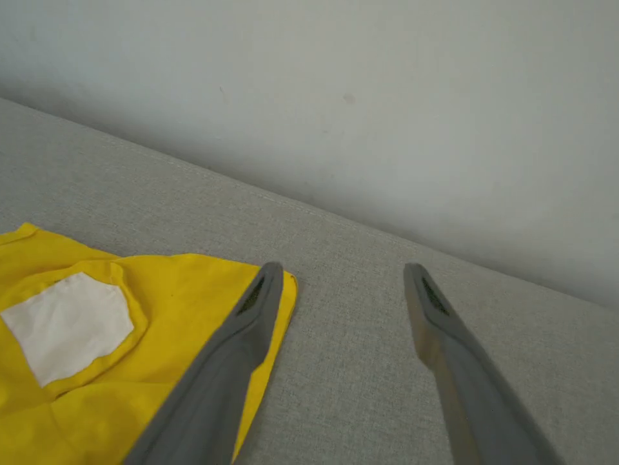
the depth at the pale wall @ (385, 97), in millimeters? 269
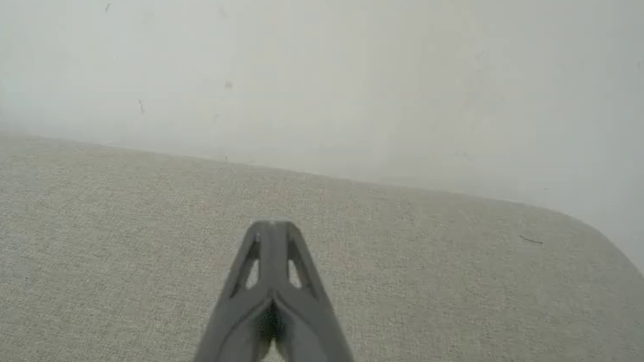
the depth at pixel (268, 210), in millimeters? 409
